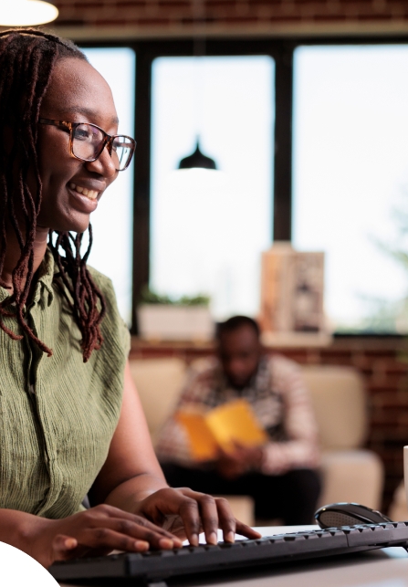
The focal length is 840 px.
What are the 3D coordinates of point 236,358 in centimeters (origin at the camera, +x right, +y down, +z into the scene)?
(15, 30, 382)

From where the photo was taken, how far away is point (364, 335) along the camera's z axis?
458cm

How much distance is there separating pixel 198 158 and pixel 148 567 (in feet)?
11.1

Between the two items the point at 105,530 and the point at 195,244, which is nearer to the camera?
the point at 105,530

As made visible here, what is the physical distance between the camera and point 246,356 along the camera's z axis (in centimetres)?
383

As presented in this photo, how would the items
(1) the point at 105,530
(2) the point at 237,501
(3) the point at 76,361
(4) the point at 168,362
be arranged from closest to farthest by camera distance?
(1) the point at 105,530 → (3) the point at 76,361 → (2) the point at 237,501 → (4) the point at 168,362

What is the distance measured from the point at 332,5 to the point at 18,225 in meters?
3.89

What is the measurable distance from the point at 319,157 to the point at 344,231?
17.0 inches

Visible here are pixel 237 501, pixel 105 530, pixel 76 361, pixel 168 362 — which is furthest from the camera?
pixel 168 362

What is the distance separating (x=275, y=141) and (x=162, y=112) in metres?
0.66

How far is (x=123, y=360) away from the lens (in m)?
1.36

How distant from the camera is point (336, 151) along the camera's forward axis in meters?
4.62

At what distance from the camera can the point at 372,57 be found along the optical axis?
4.68 metres

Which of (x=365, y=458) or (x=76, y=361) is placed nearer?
(x=76, y=361)

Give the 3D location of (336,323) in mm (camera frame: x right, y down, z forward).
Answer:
(728, 166, 4619)

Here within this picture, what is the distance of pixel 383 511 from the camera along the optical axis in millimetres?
4424

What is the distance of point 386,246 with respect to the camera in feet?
15.0

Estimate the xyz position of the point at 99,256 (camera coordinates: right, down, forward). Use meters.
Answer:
(-0.58, -0.21, 4.70)

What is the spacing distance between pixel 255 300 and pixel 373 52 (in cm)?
153

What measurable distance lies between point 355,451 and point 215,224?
4.86 feet

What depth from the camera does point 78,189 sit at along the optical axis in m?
1.24

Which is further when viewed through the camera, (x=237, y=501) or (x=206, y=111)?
(x=206, y=111)

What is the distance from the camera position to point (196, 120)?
15.5ft
